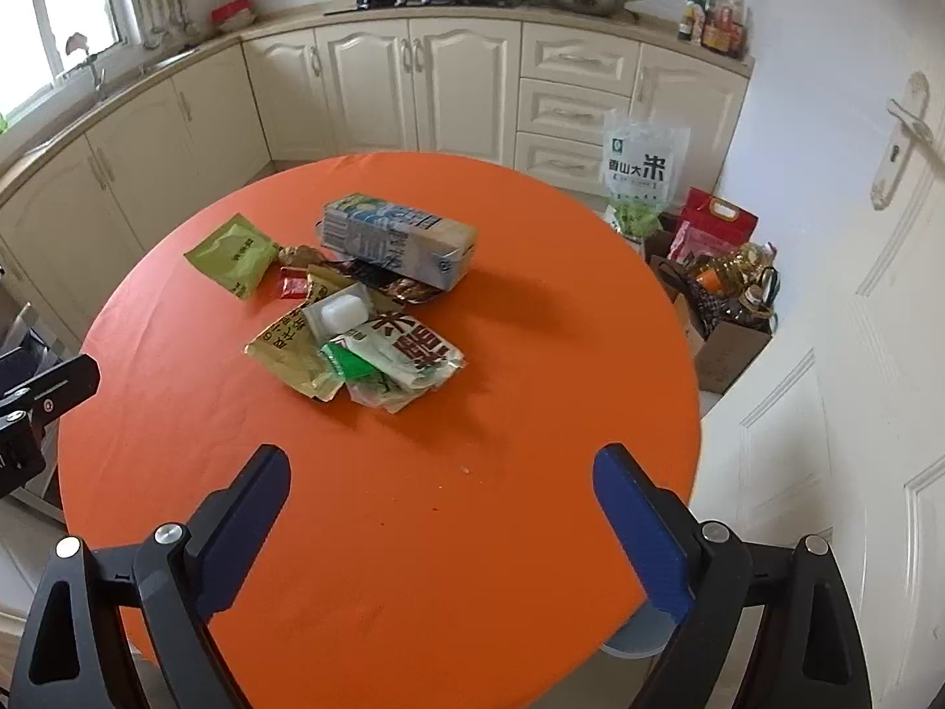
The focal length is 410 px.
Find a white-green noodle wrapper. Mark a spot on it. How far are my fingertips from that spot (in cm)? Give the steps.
Where the fingertips would meet: at (440, 446), depth ~ 12.9 cm
White-green noodle wrapper: at (408, 355), depth ~ 25.2 cm
Ahead = object depth - fingertip depth = 25.2 - 12.9 = 12.3 cm
Right of the fingertips ~ -1.9 cm
Down from the fingertips ~ -2.4 cm
Straight-line distance = sqrt(ahead**2 + right**2 + down**2) = sqrt(12.3**2 + (-1.9)**2 + (-2.4)**2) = 12.7 cm
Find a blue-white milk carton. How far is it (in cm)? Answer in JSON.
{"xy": [395, 237], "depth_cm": 29.2}
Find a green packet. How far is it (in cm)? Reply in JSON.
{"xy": [229, 253], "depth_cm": 32.3}
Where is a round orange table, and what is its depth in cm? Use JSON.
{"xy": [546, 363], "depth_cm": 26.5}
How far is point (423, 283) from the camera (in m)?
0.30
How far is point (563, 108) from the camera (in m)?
1.23
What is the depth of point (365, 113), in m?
1.49
